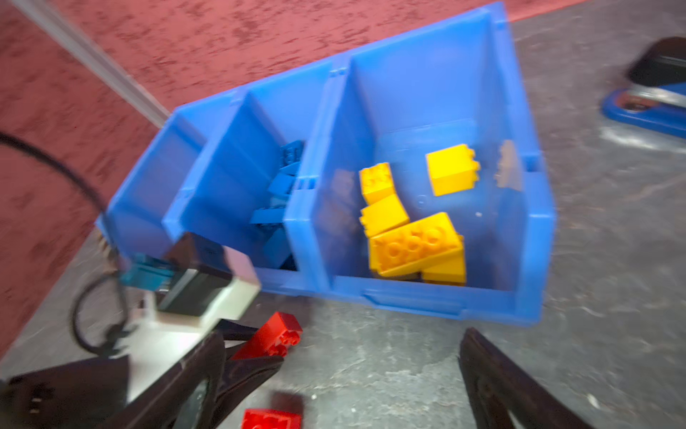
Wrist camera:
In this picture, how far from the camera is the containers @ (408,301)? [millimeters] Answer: 181 mm
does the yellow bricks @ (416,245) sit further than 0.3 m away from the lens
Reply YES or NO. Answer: NO
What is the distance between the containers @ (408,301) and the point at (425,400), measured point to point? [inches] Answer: 3.1 in
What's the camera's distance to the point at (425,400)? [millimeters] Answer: 189 mm
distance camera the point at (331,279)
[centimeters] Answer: 20.0 cm
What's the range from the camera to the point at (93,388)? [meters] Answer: 0.134 m
